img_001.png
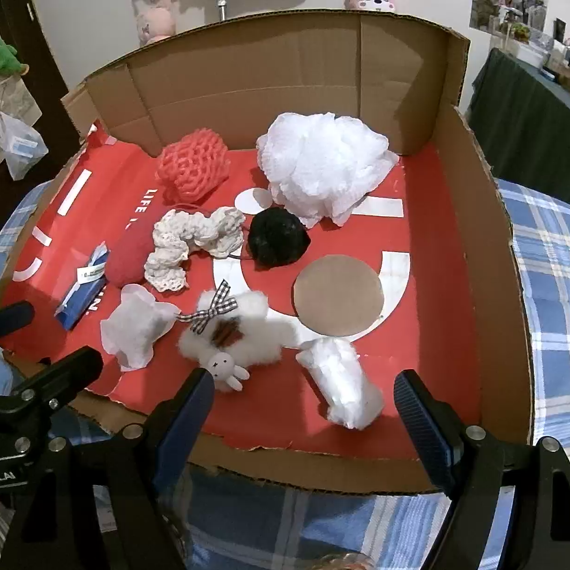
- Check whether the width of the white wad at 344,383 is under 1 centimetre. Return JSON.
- {"value": false}
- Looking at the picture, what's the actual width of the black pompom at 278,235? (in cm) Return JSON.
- {"value_cm": 3.9}
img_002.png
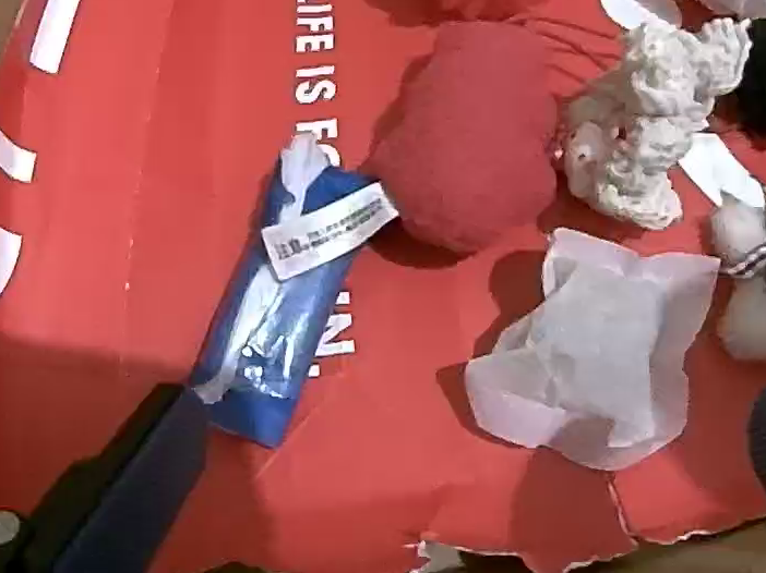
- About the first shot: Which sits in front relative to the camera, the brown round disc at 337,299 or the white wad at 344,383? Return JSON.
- {"value": "white wad"}
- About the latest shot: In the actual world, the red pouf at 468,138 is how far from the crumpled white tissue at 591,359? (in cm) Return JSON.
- {"value_cm": 6.2}
